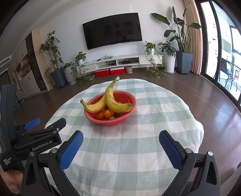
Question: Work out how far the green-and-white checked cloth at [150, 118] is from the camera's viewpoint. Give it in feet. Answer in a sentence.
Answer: Relative to the camera, the green-and-white checked cloth at [150, 118] sits at a depth of 1.1 ft.

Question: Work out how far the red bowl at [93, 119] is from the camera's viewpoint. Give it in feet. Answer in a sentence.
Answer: Relative to the camera, the red bowl at [93, 119] sits at a depth of 0.9 ft.

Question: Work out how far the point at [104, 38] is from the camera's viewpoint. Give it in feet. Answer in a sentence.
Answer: Relative to the camera, the point at [104, 38] sits at a depth of 5.7 ft.

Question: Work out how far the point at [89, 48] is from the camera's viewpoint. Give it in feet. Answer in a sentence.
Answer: Relative to the camera, the point at [89, 48] sits at a depth of 6.2 ft.

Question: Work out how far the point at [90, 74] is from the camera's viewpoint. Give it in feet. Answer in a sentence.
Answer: Relative to the camera, the point at [90, 74] sits at a depth of 7.3 ft.

